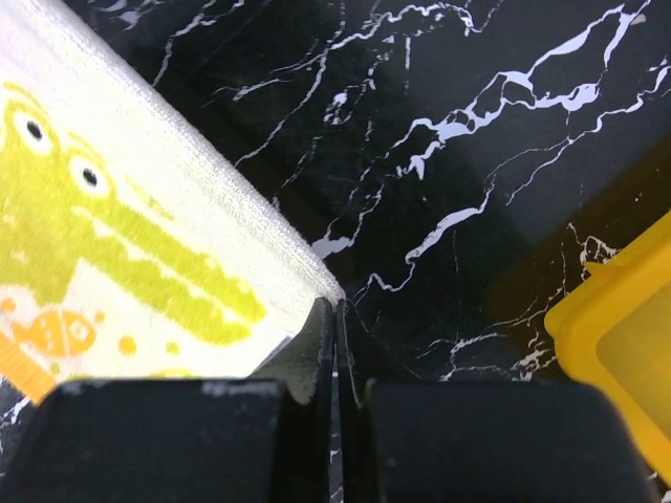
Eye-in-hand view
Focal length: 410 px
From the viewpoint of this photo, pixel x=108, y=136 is 209 millimetres away.
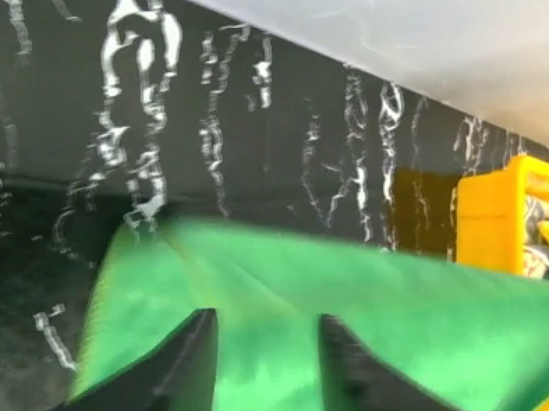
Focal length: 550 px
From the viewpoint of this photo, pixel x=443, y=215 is 468 millimetres away.
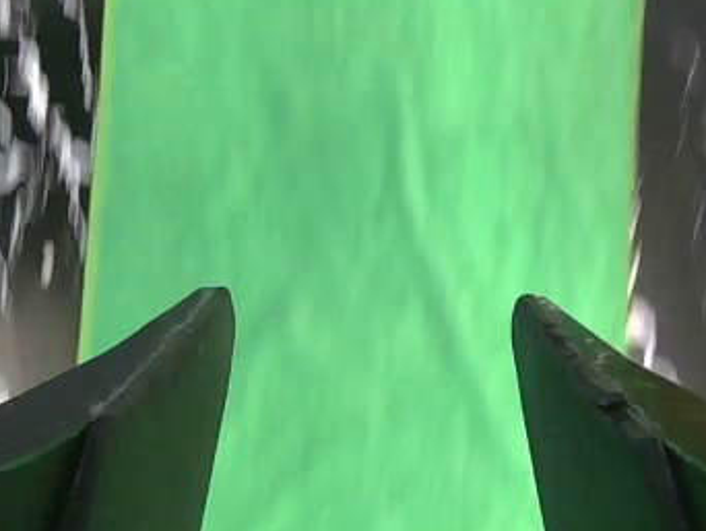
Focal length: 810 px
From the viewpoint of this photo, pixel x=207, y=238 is 393 millimetres away.
